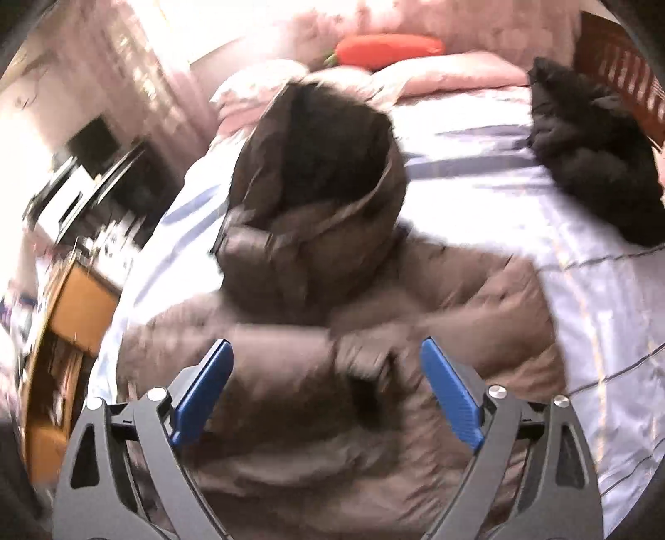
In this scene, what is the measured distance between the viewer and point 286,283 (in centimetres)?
26.2

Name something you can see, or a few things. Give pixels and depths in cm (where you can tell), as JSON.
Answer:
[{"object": "wooden cabinet", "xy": [79, 316]}, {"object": "jacket", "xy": [333, 395]}, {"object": "hood", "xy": [316, 166], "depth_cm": 34.0}, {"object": "red cushion", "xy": [387, 48]}, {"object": "black garment", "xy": [590, 154]}]

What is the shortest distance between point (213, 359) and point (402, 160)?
0.274 metres

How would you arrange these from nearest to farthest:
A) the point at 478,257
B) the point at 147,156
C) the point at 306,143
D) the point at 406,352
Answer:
the point at 406,352, the point at 478,257, the point at 306,143, the point at 147,156

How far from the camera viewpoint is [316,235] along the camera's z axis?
0.258 m

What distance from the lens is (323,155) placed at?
1.084 ft

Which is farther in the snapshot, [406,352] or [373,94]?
[373,94]

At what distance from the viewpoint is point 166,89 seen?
2.949ft

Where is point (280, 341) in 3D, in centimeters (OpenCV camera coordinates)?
(-3.9, 5.7, 19.9)

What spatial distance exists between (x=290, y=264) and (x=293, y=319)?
6.2 cm

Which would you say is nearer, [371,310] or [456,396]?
[456,396]

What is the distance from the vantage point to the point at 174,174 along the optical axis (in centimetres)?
136.6

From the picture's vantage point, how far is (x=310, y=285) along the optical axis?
0.854ft

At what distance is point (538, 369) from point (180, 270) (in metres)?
0.571

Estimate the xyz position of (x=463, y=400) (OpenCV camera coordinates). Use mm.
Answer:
(46, 44, 70)

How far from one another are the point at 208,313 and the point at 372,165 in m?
0.286

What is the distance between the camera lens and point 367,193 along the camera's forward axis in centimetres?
31.8

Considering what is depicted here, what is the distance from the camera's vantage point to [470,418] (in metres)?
0.063
